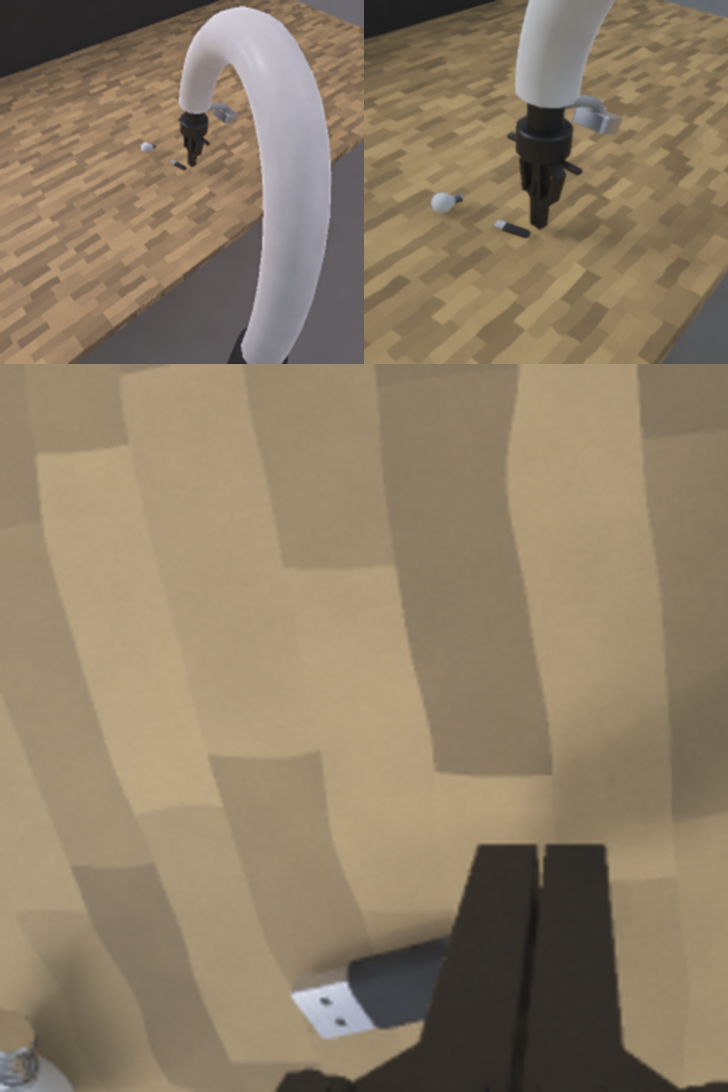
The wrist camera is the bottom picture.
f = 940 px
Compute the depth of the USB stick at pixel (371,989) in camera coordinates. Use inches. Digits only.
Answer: 6.2
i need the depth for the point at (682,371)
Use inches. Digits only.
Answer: 4.2
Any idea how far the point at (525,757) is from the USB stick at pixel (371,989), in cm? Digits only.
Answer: 5.0
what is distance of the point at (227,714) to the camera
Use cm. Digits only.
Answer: 14.6
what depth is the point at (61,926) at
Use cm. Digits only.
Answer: 17.7
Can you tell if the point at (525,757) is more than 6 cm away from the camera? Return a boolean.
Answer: True
